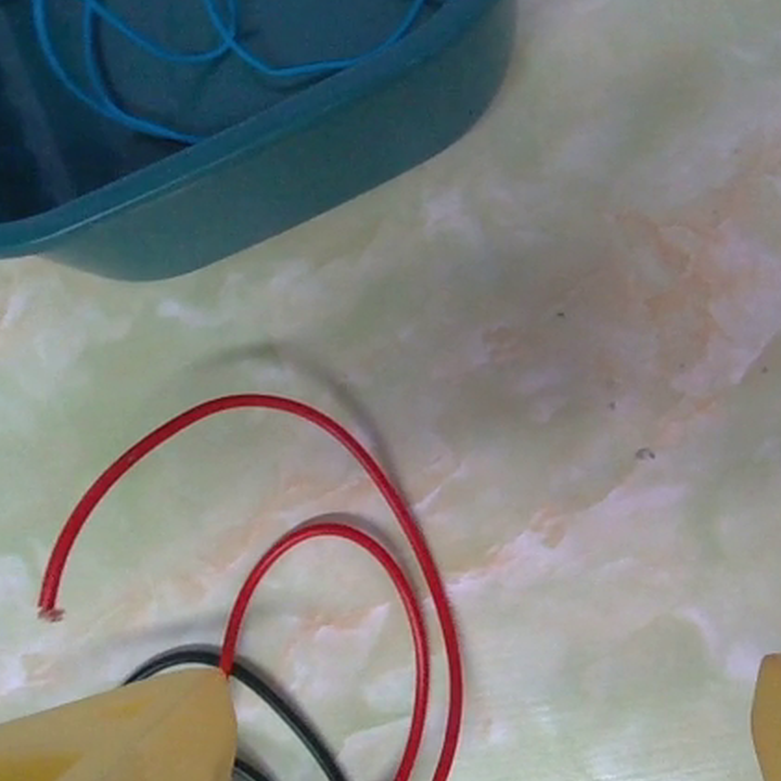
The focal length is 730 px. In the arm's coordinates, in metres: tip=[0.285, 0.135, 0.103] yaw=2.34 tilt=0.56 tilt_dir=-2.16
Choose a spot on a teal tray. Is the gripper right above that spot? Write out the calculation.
Teal tray: at (255, 175)
Spot straight below the gripper: (540, 598)
Gap right in the picture ≈ -0.052 m
Gap up in the picture ≈ 0.092 m
Picture right, in the arm's axes = (cos(yaw), sin(yaw)) = (cos(2.34), sin(2.34)) = (-0.696, 0.718)
Picture up, in the arm's axes = (-sin(yaw), cos(yaw)) = (-0.718, -0.696)
Move = gap right × picture right + gap up × picture up = -0.052 × (-0.696, 0.718) + 0.092 × (-0.718, -0.696) = (-0.030, -0.101) m
Goal = tip + move = (0.285, 0.135) + (-0.030, -0.101) = (0.255, 0.034) m
Distance to move = √((-0.030)² + (-0.101)²) = 0.105 m
Lined up (within 0.02 m)? 0.105 ≥ 0.02, so no
